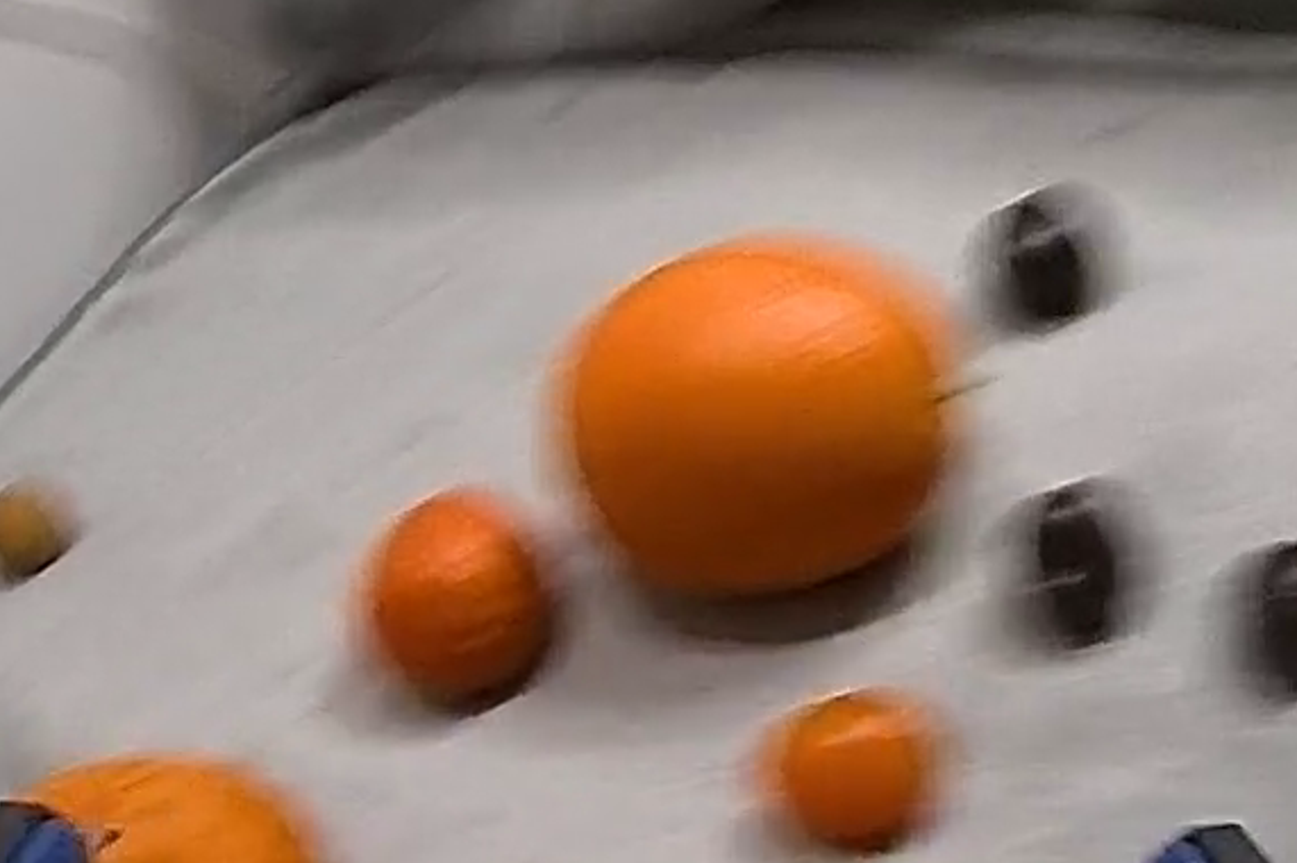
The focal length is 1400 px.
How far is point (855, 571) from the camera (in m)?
0.26
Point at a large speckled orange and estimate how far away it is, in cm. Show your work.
Position in the image: (752, 412)
Edges: (557, 416), (948, 416)
Apparent span = 948 - 557 = 391 px
True span ≈ 6.9 cm
Distance = focal length * true span / apparent span = 1400 * 6.9 / 391 = 24.7 cm
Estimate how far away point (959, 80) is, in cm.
37.7
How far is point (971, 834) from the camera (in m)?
0.21
